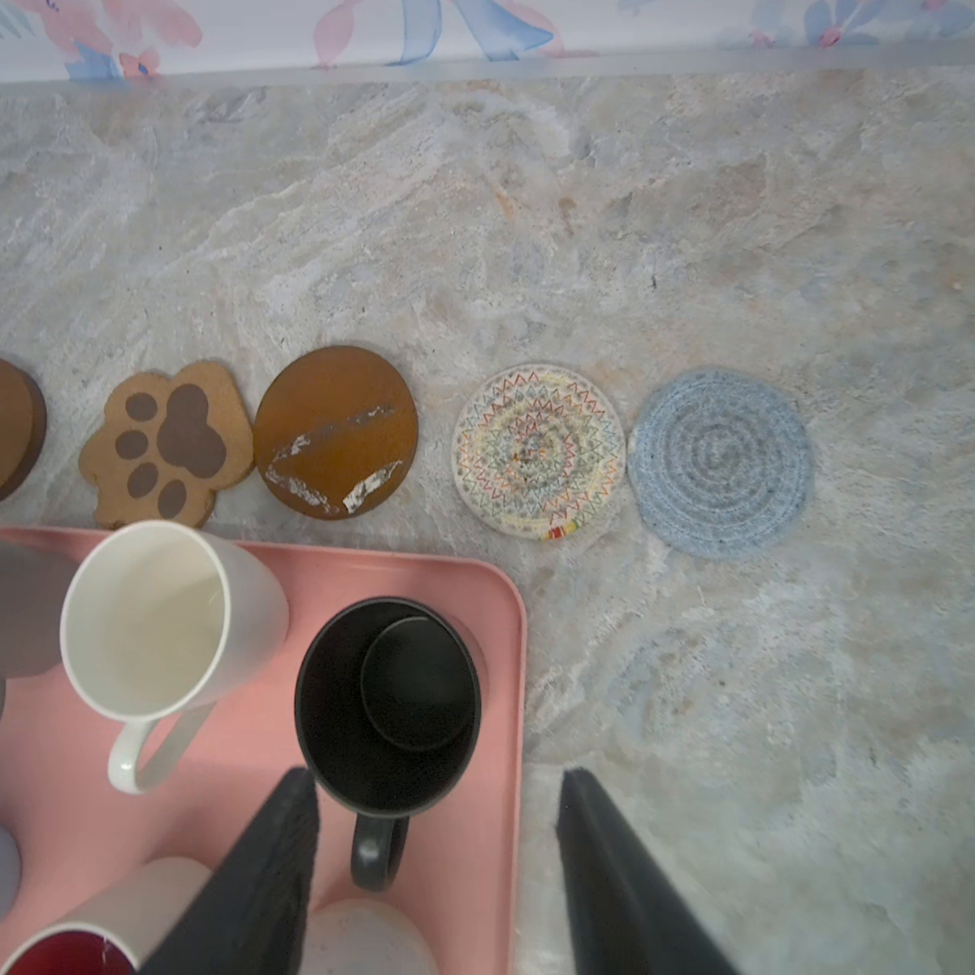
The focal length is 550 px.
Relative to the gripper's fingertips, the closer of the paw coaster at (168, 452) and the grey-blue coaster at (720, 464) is the grey-blue coaster.
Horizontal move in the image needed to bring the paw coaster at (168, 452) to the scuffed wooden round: right.
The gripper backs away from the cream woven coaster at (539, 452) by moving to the left.
